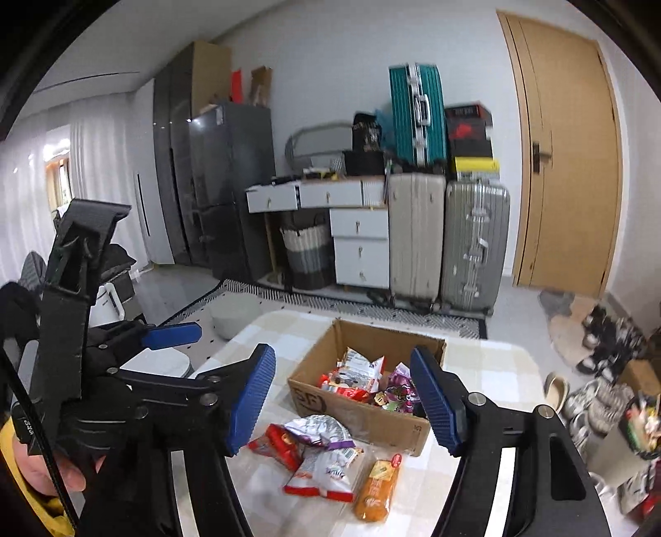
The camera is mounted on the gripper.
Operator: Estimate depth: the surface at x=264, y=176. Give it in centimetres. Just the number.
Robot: 219.5
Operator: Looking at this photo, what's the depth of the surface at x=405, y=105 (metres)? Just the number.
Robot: 1.270
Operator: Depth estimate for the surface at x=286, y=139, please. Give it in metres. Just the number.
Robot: 2.143
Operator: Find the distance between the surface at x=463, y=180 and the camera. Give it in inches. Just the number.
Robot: 53.4
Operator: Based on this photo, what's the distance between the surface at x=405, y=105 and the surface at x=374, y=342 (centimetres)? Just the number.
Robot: 151.7
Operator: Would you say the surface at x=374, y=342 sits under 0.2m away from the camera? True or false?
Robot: False
